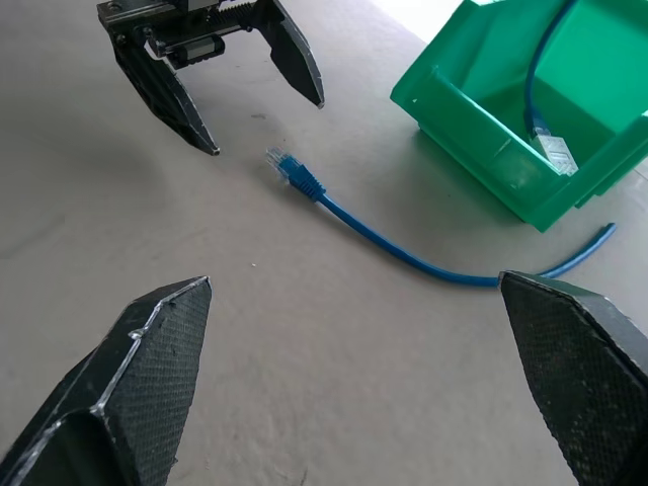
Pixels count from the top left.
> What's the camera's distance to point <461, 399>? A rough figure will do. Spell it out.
one hundred seventy-four millimetres
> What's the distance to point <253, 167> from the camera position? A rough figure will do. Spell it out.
two hundred thirty-five millimetres
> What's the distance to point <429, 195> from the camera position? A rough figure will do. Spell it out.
two hundred forty-one millimetres
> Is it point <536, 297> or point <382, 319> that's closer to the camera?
point <536, 297>
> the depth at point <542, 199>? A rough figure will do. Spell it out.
two hundred eighteen millimetres
